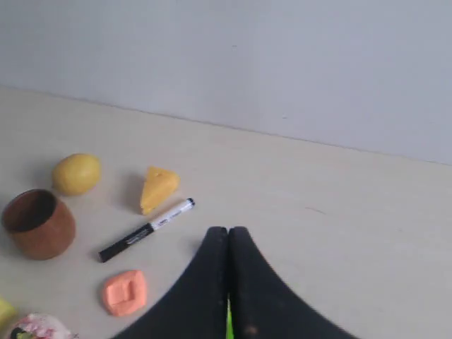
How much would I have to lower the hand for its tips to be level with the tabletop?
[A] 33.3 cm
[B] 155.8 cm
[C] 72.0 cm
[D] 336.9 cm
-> [A]
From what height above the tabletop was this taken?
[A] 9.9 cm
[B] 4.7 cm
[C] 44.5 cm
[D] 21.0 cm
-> [C]
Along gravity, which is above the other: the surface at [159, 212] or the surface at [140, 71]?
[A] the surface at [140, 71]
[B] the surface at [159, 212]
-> [A]
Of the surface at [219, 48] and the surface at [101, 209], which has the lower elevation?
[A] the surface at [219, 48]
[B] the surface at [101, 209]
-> [B]
